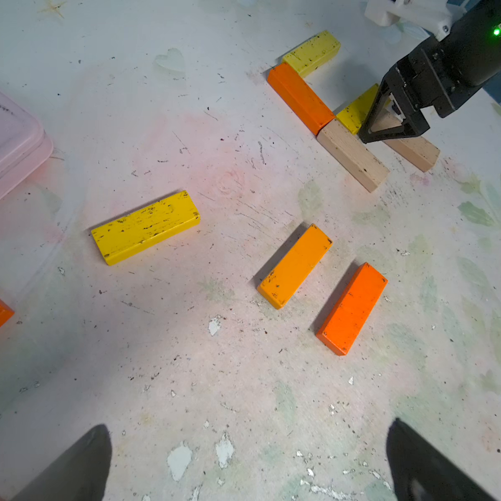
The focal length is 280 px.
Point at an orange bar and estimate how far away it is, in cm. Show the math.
Pixel: (287, 82)
Edges: (273, 68), (324, 125)
Apparent size = sqrt((324 - 273)^2 + (125 - 68)^2) = 76 px
Physical size ≈ 8.6 cm
Distance from the camera = focal length * physical size / apparent size = 280 * 8.6 / 76 = 31.7 cm
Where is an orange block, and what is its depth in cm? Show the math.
Pixel: (339, 331)
Edges: (329, 347), (377, 271)
Apparent size = sqrt((377 - 329)^2 + (347 - 271)^2) = 90 px
Physical size ≈ 8.9 cm
Distance from the camera = focal length * physical size / apparent size = 280 * 8.9 / 90 = 27.7 cm
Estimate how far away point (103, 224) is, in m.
0.251
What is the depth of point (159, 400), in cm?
22.4
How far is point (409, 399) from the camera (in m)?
0.268
